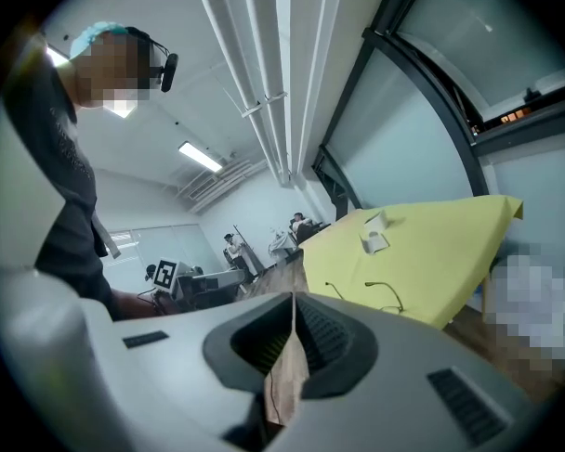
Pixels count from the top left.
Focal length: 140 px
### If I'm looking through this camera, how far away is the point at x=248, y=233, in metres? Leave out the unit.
3.80

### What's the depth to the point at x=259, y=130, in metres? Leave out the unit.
1.28

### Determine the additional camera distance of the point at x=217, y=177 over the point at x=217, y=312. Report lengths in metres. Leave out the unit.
3.25

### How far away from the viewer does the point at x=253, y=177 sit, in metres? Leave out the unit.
3.75

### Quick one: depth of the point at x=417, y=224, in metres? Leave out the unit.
0.45

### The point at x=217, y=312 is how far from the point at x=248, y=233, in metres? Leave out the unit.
3.84

